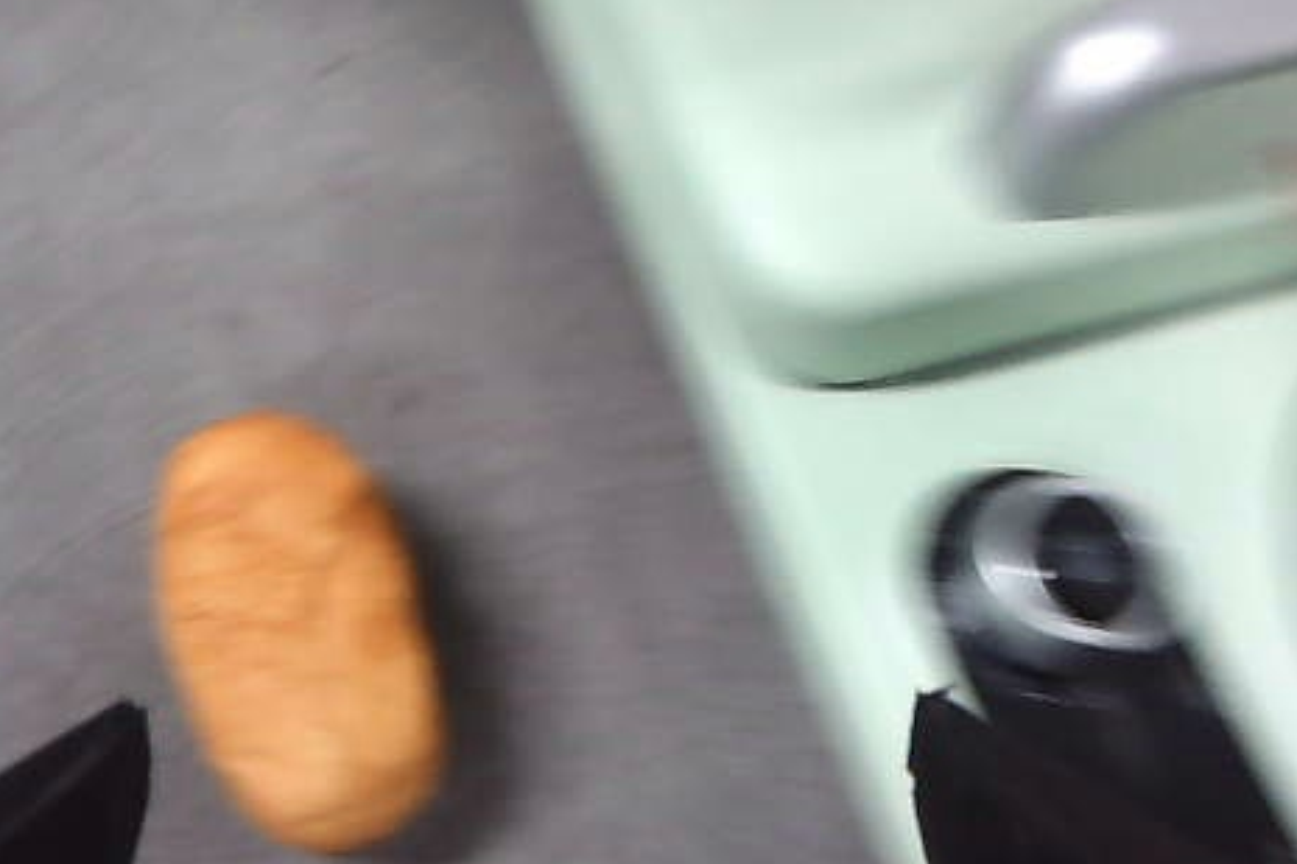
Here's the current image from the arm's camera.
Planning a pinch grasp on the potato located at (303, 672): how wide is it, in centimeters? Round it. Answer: I'd say 5 centimeters.
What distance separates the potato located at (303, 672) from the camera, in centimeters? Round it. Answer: Around 25 centimeters.
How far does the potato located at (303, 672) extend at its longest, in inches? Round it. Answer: I make the potato located at (303, 672) about 4 inches.
